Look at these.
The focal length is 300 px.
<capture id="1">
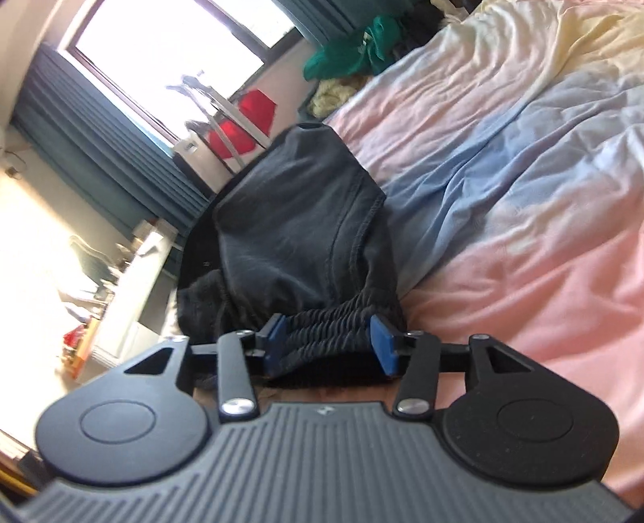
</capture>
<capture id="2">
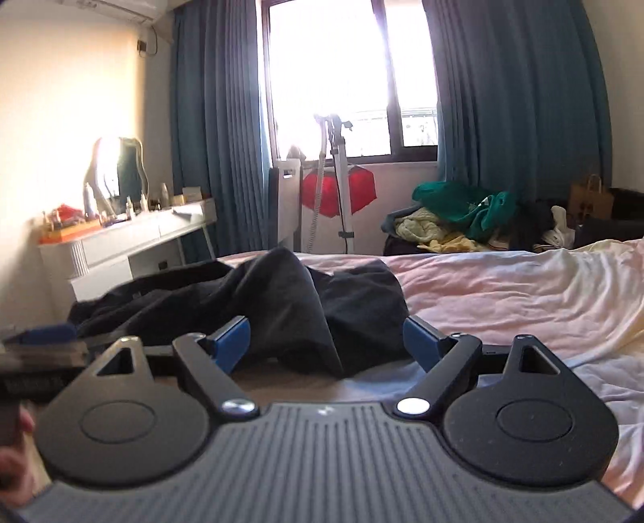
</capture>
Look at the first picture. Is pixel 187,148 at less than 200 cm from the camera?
Yep
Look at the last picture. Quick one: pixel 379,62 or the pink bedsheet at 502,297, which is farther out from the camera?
It would be pixel 379,62.
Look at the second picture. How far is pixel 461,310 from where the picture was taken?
Estimated at 51.5 cm.
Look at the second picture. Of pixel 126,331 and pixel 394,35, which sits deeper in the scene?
Pixel 394,35, by depth.
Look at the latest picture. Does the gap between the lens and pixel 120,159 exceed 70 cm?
Yep
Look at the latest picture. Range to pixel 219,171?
Somewhere near 205.2 cm.
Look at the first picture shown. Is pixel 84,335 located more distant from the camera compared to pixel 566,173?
Yep
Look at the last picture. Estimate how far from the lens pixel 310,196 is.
It's 157.7 cm away.
